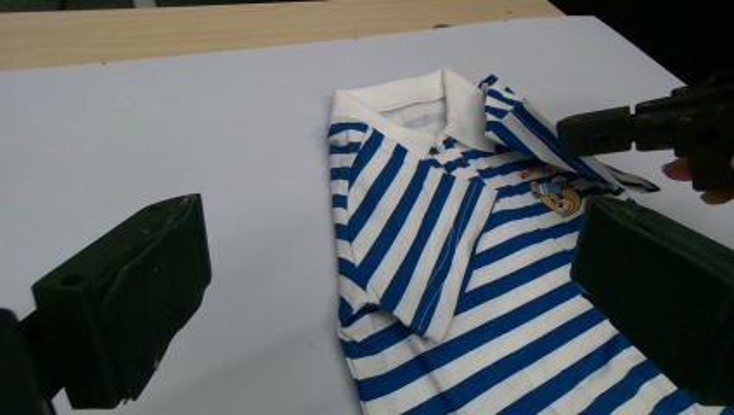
The spot at pixel (624, 308) and the sleeve @ (416, 251) sit about 14.2 centimetres from each other.
The sleeve @ (416, 251) has a depth from the camera of 21.6 centimetres.
Weighing the spot at pixel (471, 114) against the spot at pixel (653, 372) for camera distance, the nearer is the spot at pixel (653, 372).
When the spot at pixel (624, 308) and the spot at pixel (542, 201) are compared by distance to the camera, the closer is the spot at pixel (624, 308).
